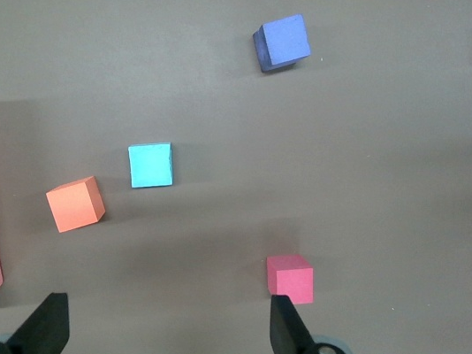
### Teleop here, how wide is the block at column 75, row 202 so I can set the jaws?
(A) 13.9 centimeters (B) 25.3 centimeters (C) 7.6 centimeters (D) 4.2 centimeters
C

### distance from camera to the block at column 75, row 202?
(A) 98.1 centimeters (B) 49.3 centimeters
B

